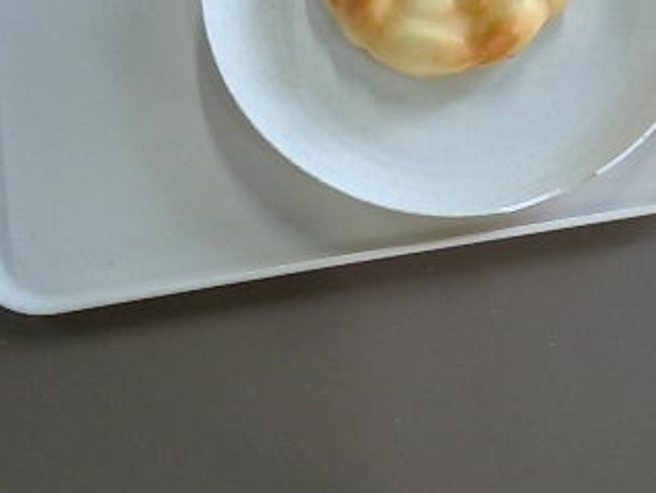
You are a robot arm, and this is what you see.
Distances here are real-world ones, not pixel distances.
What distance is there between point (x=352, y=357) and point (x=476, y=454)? 6.1 centimeters.
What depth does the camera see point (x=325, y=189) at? 39.1 centimeters.
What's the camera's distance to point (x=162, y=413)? 38.0 centimeters.
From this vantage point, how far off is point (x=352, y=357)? 37.5 centimeters.
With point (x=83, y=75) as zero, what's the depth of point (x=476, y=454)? -5.8 centimeters.
